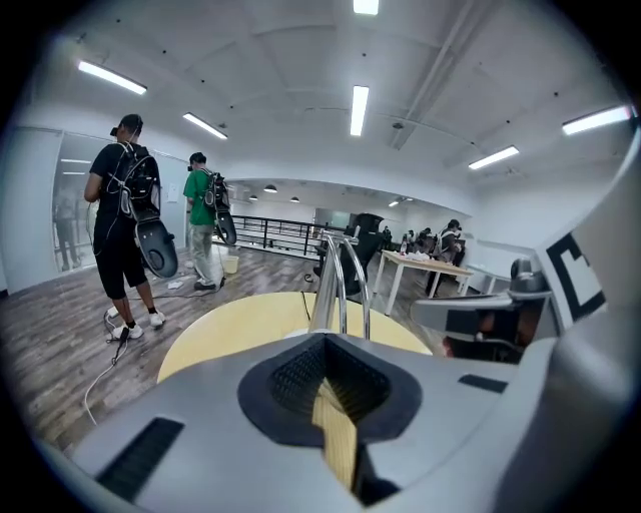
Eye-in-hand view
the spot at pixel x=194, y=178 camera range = 5 ft.
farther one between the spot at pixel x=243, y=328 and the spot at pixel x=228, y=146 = The spot at pixel x=228, y=146.
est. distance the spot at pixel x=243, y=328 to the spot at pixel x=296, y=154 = 14 ft.
